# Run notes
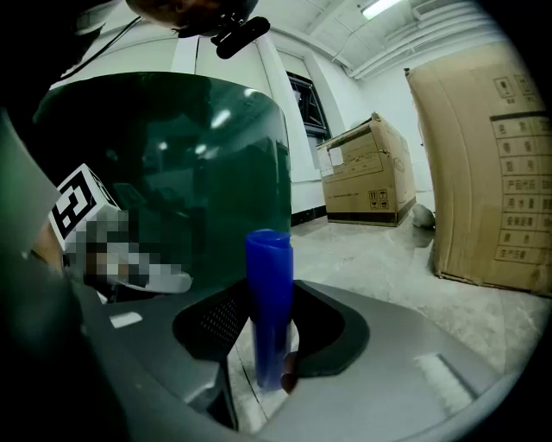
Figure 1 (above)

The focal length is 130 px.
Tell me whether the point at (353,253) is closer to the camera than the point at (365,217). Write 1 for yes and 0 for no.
1

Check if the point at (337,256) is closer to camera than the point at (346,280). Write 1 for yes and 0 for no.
0

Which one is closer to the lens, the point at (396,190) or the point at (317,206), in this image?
point at (396,190)

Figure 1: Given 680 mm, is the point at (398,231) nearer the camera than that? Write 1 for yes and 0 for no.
1

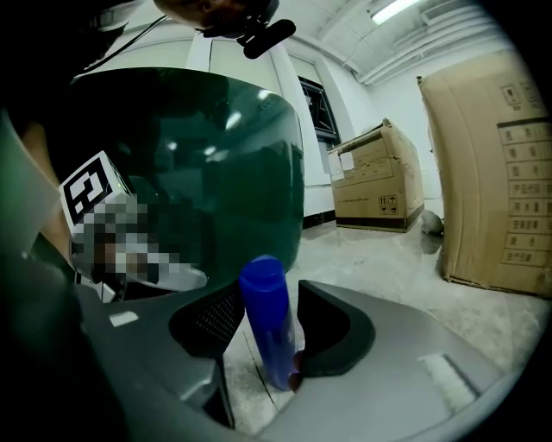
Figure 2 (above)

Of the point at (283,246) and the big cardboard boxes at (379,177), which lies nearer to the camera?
point at (283,246)

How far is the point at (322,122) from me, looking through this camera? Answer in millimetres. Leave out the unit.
1539

